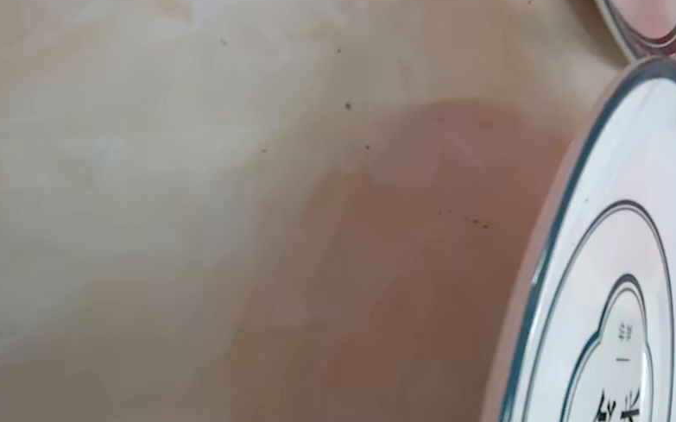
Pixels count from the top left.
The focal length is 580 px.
3D distance between point x=249, y=115 and point x=8, y=26: 3.8 cm
estimated depth of point x=249, y=115: 12.1 cm
estimated depth of point x=8, y=26: 9.9 cm
Euclidean distance point x=243, y=26 to point x=485, y=4: 8.1 cm
